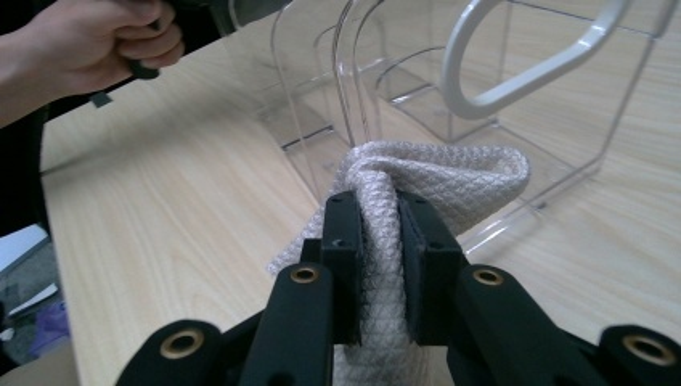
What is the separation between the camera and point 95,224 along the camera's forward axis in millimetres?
273

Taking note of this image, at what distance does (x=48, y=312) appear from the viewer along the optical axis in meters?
0.993

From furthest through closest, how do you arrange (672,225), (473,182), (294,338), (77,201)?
(77,201)
(672,225)
(473,182)
(294,338)

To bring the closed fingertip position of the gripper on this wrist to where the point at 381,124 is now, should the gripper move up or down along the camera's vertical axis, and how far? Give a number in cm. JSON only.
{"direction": "up", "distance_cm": 6.5}

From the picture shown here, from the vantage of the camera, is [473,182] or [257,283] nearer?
[473,182]

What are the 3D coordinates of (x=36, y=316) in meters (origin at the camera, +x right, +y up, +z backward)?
(-0.949, -0.381, -1.084)

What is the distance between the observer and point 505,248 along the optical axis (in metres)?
0.185

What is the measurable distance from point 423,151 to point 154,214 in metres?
0.220

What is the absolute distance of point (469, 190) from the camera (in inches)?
4.56

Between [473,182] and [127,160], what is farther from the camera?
[127,160]

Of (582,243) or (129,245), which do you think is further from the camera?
(129,245)

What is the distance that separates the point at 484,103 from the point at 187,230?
208 millimetres

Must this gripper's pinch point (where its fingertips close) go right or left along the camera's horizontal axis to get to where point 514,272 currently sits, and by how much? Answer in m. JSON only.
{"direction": "right", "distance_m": 0.079}

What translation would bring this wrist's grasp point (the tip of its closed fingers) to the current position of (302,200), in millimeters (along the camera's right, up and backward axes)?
(-34, 4, -131)

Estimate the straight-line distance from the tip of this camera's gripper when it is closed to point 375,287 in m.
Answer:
0.032

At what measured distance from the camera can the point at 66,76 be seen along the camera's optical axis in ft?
0.873

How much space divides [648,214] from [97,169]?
16.66 inches

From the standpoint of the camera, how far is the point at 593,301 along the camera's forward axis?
0.515ft

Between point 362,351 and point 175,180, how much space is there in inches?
10.19

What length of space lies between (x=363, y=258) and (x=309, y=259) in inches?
0.54

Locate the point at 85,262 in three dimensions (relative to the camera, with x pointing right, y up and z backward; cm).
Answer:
(-17.9, -4.9, -24.4)

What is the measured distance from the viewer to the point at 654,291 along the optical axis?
155 millimetres

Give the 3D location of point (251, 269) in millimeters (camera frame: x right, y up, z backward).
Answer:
(-53, -45, -210)

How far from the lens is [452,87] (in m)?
0.169

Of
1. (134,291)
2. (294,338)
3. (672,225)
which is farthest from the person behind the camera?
(134,291)

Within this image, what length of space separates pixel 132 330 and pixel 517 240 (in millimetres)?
221

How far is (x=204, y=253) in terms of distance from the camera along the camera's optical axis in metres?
0.227
